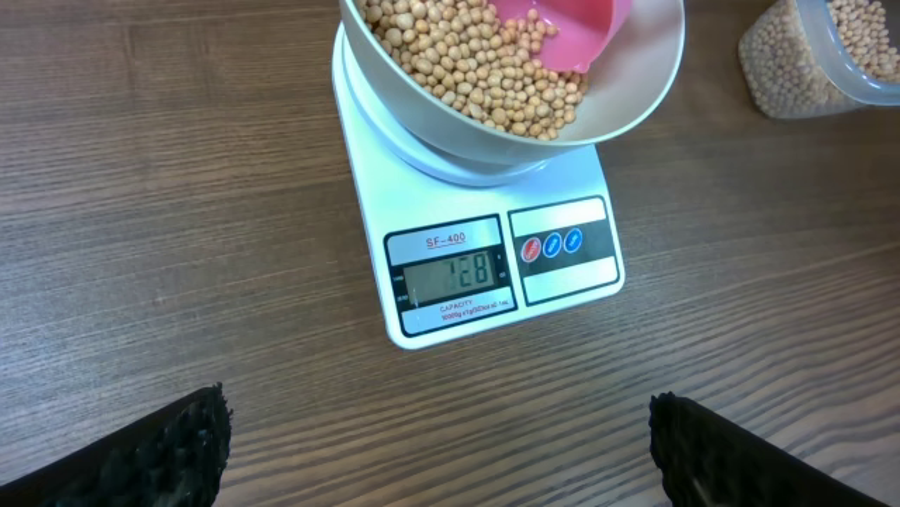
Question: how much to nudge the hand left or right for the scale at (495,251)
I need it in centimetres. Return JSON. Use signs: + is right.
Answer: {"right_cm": 2.5}

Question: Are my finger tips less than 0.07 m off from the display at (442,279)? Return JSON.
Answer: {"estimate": false}

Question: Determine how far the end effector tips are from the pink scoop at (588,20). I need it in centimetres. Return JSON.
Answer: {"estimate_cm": 20.9}

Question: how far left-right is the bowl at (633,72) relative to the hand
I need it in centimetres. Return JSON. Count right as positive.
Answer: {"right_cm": 9.2}

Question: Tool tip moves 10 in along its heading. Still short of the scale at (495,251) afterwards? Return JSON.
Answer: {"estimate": false}

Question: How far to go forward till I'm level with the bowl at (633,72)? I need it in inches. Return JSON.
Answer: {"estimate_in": 6.9}

